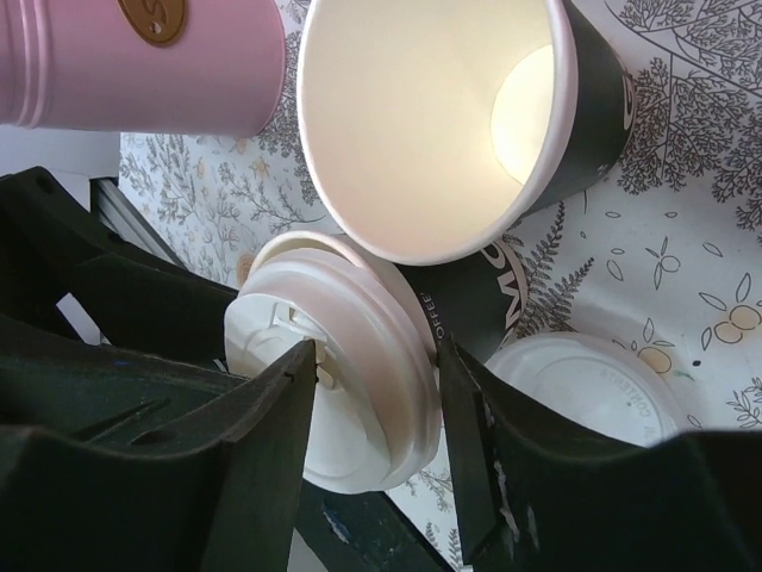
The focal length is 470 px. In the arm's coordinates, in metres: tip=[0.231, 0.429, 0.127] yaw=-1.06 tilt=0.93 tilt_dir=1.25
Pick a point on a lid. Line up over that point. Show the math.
Lid: at (580, 375)
Spot straight below the gripper: (377, 351)
Error right in the picture ≈ 0.029 m
Error up in the picture ≈ -0.034 m
Picture right, in the arm's axes = (cos(yaw), sin(yaw)) = (cos(-1.06), sin(-1.06)) = (0.489, -0.872)
Picture up, in the arm's axes = (-sin(yaw), cos(yaw)) = (0.872, 0.489)
Move = error right × picture right + error up × picture up = 0.029 × (0.489, -0.872) + (-0.034) × (0.872, 0.489) = (-0.015, -0.042) m
Goal = tip + move = (0.231, 0.429) + (-0.015, -0.042) = (0.216, 0.387) m
Distance to move = √((-0.015)² + (-0.042)²) = 0.045 m
Lined up before the move (within 0.02 m)? 0.045 ≥ 0.02, so no
